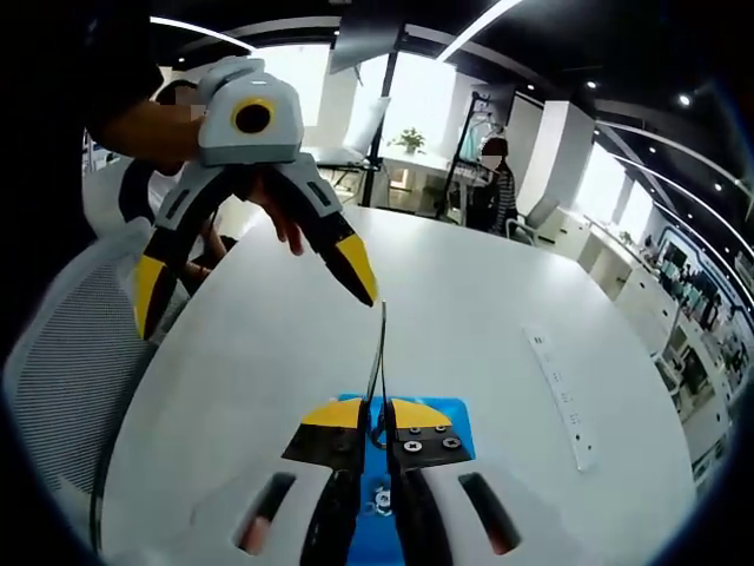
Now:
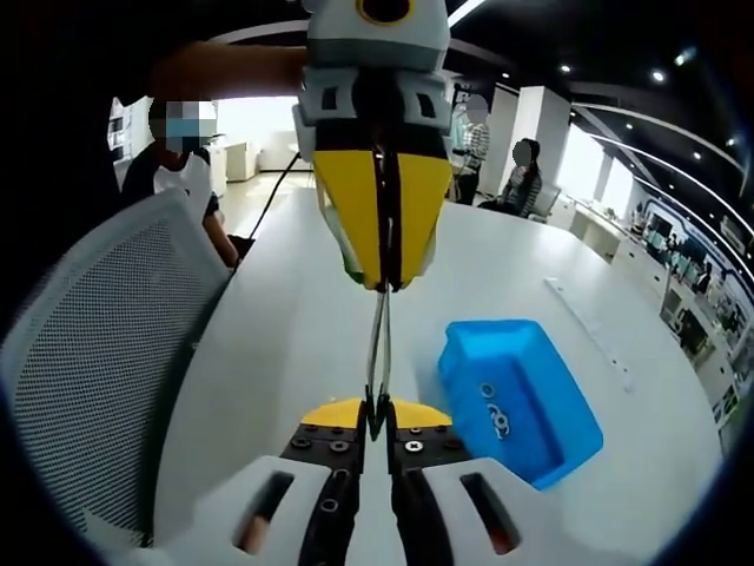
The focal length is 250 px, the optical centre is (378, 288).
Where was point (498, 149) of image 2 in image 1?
[518, 161]
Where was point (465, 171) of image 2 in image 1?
[478, 183]
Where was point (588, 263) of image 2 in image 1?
[586, 302]
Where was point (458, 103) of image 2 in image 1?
[476, 112]
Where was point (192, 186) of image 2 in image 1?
hidden
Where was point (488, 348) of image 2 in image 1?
hidden
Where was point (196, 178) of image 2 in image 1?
hidden
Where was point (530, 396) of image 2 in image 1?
hidden
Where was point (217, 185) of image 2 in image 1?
hidden
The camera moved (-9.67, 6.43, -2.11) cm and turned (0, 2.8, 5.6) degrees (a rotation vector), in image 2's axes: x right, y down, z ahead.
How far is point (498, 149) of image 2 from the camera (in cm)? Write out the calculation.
In image 1: (518, 161)
Lens distortion: too large to triangulate
Estimated depth ≈ 355.0 cm
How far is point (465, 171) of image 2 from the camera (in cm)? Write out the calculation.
In image 1: (478, 183)
Lens distortion: too large to triangulate
Estimated depth ≈ 203.9 cm
